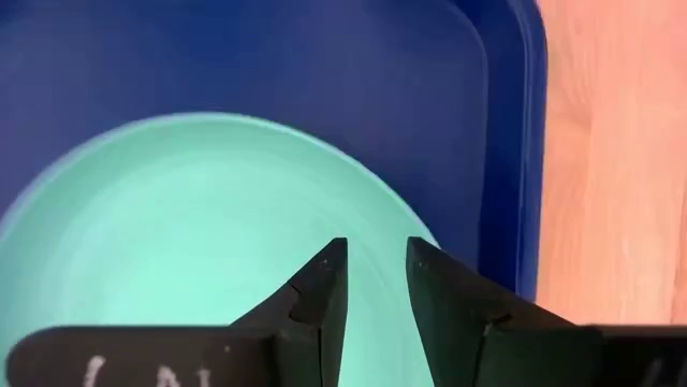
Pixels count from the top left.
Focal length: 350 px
> Find the plate. Give the pixel, then the depth in m. Answer in JSON.
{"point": [193, 215], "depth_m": 0.187}
> farther from camera: point <93, 26> or point <615, 73>? Answer in JSON.
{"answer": "point <93, 26>"}
> Tell me how far into the scene point <561, 149> sits, measured from the camera. Answer in m. Answer in JSON.
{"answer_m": 0.163}
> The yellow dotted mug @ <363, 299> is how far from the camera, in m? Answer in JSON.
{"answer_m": null}
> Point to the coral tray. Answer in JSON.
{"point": null}
